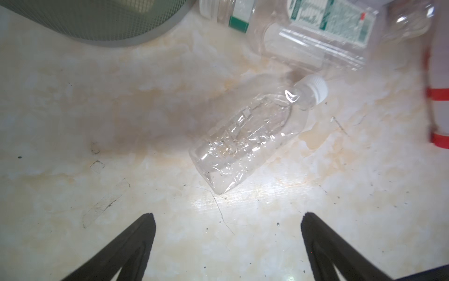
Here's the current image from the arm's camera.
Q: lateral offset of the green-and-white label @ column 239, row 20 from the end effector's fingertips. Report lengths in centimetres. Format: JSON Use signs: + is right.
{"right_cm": 1.4}
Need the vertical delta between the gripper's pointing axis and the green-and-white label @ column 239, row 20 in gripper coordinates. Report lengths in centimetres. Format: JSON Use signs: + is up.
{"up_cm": 11.0}
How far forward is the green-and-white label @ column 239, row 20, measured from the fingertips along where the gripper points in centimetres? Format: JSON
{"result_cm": 11.3}
